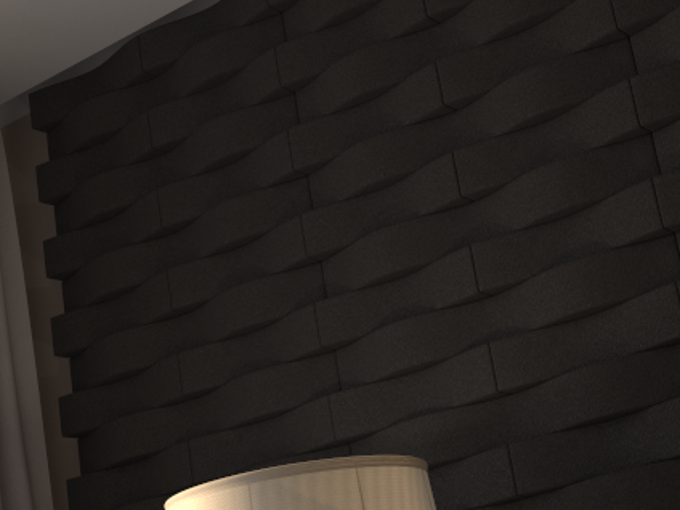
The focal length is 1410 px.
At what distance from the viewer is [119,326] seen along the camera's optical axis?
3378 millimetres

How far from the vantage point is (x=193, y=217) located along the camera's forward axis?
128 inches

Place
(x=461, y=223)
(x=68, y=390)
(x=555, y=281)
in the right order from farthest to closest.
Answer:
(x=68, y=390) > (x=461, y=223) > (x=555, y=281)

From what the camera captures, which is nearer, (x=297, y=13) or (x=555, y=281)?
(x=555, y=281)

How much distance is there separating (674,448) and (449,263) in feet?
1.96

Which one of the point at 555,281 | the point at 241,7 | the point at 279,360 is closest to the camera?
the point at 555,281

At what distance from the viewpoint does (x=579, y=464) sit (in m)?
2.56

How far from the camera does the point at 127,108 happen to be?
3.46 metres

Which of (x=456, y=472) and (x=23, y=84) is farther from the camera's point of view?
(x=23, y=84)

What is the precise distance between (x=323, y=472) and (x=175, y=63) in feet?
4.99

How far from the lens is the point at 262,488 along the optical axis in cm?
212

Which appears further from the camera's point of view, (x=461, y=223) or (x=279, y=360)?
(x=279, y=360)

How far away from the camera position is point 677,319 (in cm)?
246

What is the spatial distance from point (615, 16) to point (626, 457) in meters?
0.82

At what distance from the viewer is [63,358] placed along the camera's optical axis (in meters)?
3.56

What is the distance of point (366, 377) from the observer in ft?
9.48

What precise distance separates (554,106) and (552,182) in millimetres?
149

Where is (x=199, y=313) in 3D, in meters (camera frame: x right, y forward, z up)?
(-0.32, 3.22, -0.13)

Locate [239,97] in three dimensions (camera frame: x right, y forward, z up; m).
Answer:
(-0.23, 3.24, 0.36)

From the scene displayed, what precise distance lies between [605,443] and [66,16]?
5.34 feet

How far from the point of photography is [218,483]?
7.04 ft

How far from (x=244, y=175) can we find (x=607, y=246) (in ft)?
3.10

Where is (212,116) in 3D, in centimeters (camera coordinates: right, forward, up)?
(-29, 329, 32)
